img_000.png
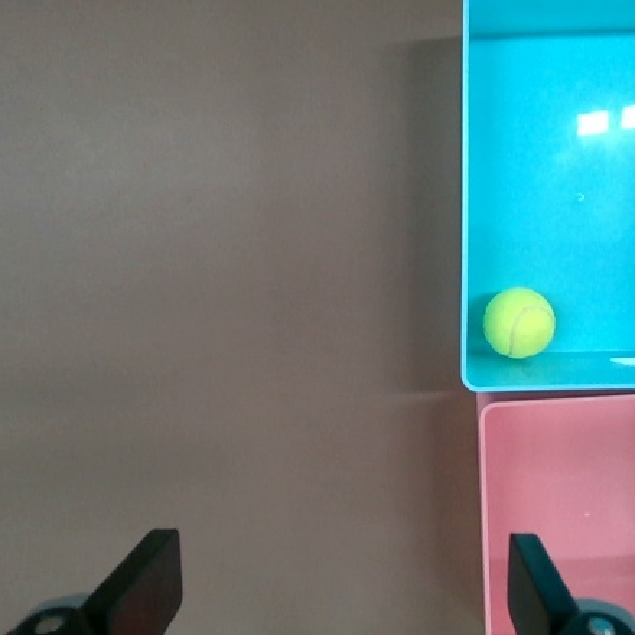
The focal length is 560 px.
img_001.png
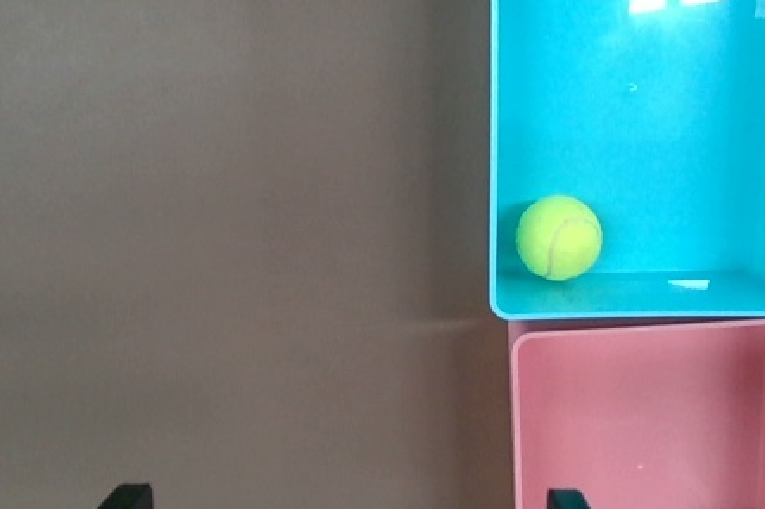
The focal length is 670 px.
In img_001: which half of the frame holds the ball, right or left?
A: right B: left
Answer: A
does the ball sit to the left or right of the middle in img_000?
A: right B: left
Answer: A
